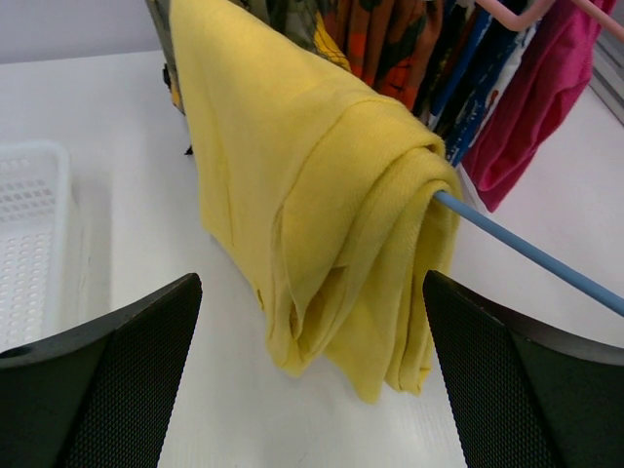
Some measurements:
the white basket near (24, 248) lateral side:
left
